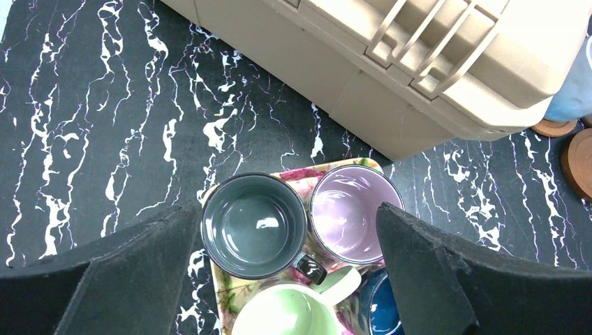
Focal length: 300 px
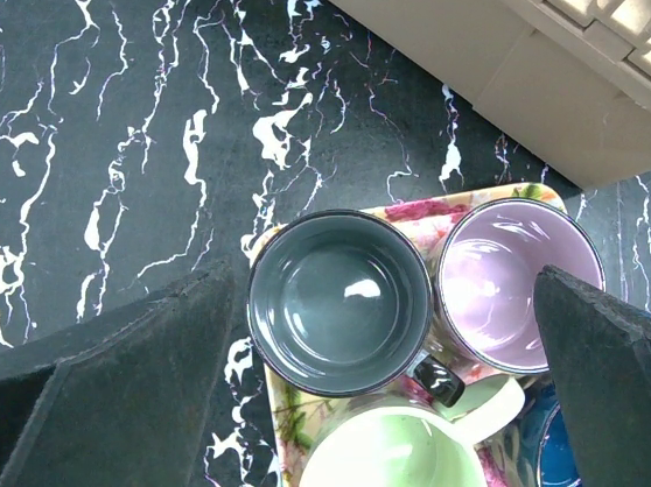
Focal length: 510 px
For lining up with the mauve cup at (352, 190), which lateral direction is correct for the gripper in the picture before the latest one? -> Right.
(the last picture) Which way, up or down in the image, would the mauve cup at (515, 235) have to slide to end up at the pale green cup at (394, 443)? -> Down.
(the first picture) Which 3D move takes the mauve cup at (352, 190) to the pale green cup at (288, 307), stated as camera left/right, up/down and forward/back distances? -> 66 mm left / 103 mm down / 42 mm back.
